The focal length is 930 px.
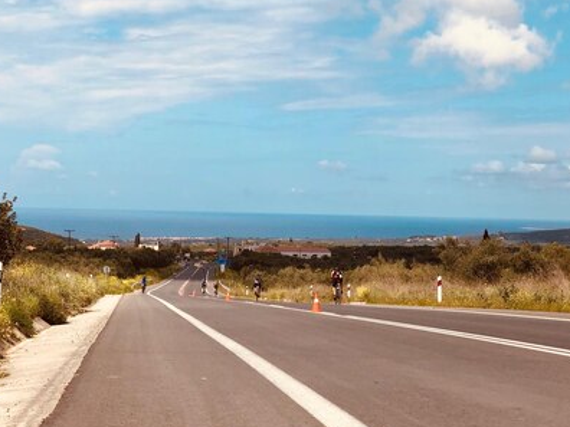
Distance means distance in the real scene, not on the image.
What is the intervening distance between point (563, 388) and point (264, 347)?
6.37 meters

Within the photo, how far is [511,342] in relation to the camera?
47.8 ft

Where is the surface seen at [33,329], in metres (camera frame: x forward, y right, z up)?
(19.85, -5.28, -2.45)

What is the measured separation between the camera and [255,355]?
13.5 metres

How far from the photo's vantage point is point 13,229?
32745 millimetres

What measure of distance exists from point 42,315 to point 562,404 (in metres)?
17.1

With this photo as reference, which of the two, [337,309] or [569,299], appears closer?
[569,299]

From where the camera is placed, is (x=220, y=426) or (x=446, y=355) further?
(x=446, y=355)

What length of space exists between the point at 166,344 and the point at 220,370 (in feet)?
14.6

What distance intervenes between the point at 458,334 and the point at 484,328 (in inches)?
63.5

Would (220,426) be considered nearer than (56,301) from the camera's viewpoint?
Yes

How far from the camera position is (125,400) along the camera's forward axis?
9.32 m

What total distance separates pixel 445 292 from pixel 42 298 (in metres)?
17.8

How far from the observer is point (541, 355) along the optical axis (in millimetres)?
12527

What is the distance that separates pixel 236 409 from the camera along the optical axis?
8.61 metres

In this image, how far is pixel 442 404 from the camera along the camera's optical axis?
28.1ft

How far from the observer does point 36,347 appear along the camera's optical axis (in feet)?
54.3

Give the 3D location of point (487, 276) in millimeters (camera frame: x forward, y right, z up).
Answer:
(52358, 11440, -3585)

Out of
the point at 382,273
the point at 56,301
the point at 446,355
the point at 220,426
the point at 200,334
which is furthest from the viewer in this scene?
the point at 382,273

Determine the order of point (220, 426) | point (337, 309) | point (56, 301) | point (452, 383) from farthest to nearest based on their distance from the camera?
point (337, 309)
point (56, 301)
point (452, 383)
point (220, 426)

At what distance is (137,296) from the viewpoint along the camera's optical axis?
6319 centimetres

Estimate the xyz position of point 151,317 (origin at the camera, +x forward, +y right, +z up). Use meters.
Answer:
(27.15, -3.84, -3.00)

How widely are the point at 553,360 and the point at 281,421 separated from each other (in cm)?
540
